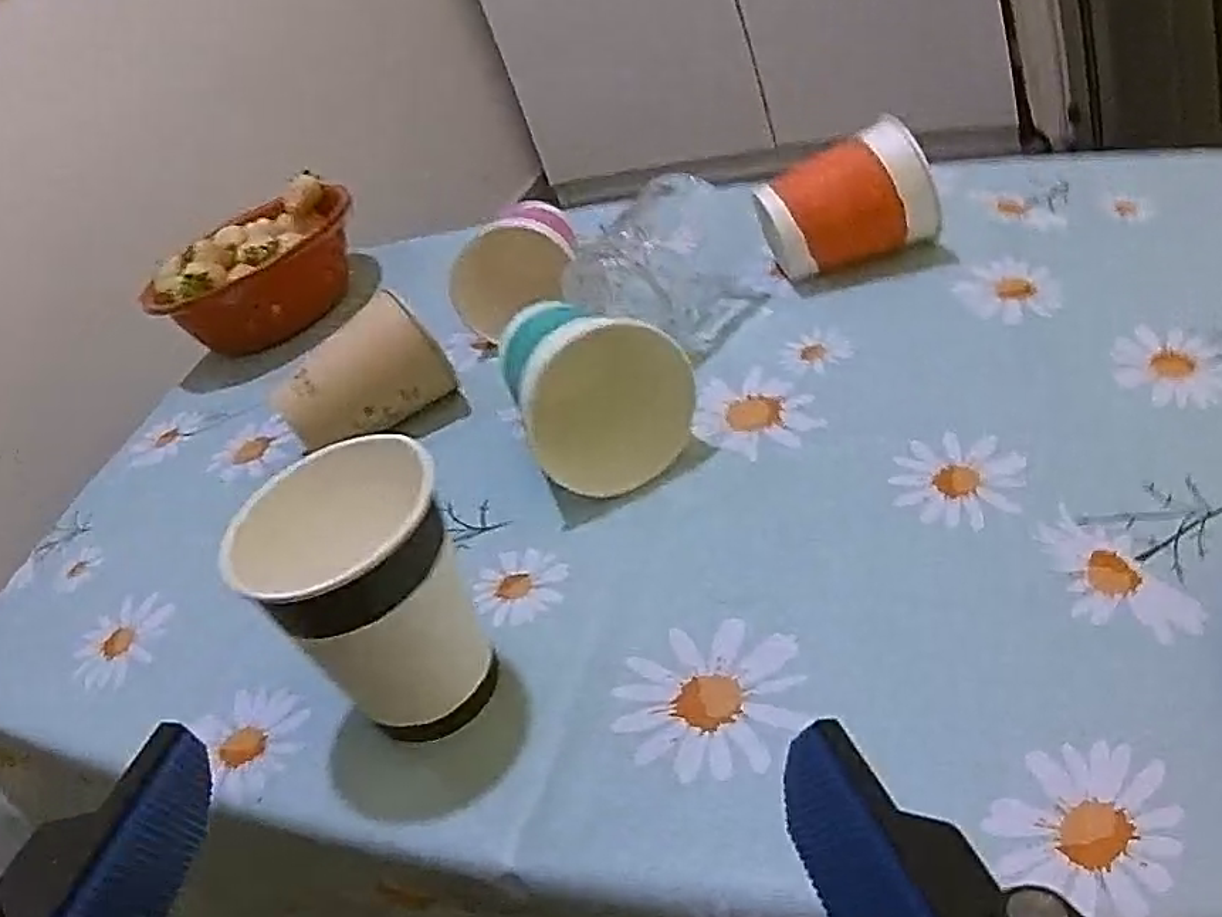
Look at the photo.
Q: the black-banded white cup at pixel (386, 616), width
(Unit: centimetres)
A: approximately 6.2 centimetres
Q: Guess how far the black-banded white cup at pixel (386, 616) is from the lens. (Unit: centimetres)
A: approximately 26.4 centimetres
Q: I want to know how far the orange cup at pixel (859, 199) is from the black-banded white cup at pixel (386, 616). (Unit: centimetres)
A: approximately 32.9 centimetres
Q: Can you estimate how long the black-banded white cup at pixel (386, 616) is? (Unit: centimetres)
A: approximately 10.6 centimetres
Q: What's the distance from my viewpoint to the orange cup at pixel (859, 199)? (Unit: centimetres)
A: approximately 40.6 centimetres
